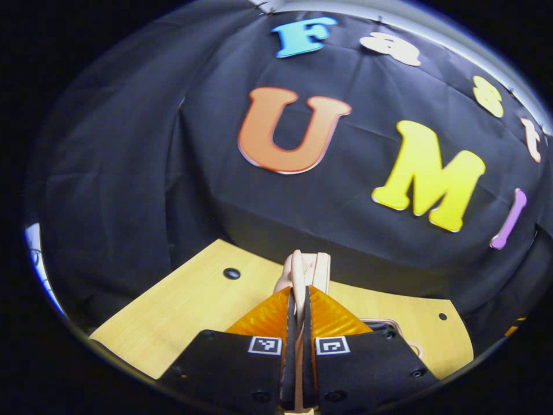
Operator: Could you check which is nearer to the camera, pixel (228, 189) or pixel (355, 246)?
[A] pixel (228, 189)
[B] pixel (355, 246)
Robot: [B]
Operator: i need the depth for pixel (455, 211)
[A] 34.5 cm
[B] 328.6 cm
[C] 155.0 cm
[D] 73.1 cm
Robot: [A]
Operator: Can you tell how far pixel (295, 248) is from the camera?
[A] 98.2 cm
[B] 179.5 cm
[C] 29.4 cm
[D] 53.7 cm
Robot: [D]
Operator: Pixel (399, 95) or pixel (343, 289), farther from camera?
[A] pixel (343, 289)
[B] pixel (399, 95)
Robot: [A]
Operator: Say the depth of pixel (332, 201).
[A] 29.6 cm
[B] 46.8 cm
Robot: [B]
